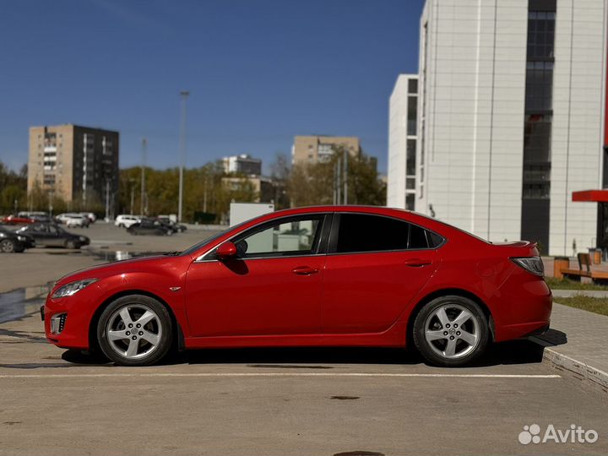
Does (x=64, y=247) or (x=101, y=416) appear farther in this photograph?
(x=64, y=247)

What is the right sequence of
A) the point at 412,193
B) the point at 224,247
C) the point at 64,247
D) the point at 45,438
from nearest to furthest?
the point at 45,438, the point at 224,247, the point at 64,247, the point at 412,193

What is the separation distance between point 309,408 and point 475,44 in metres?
43.7

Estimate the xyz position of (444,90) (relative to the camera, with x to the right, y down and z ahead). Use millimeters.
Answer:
(8778, -8567, 46562)

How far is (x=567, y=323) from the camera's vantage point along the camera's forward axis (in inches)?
400

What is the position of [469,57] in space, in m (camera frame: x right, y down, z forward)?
(10.30, -10.57, 46.31)

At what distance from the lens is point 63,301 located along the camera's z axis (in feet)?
24.4

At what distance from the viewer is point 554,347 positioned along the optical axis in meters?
7.98

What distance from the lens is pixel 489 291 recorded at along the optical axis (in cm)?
745

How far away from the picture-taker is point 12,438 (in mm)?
4996

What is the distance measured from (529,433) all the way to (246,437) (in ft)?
6.53

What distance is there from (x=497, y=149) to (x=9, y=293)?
1406 inches

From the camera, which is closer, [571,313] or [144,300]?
[144,300]

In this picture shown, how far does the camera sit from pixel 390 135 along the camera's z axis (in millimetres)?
77375

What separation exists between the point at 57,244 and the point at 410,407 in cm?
3667

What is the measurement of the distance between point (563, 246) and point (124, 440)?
44252mm

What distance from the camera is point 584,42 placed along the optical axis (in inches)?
1785

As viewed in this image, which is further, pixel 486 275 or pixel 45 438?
pixel 486 275

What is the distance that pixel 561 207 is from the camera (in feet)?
151

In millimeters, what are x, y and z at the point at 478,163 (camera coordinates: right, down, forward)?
(10879, -4030, 46531)

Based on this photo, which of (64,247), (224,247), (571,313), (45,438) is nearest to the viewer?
(45,438)

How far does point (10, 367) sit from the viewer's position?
24.6 feet

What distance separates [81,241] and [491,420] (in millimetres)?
36755
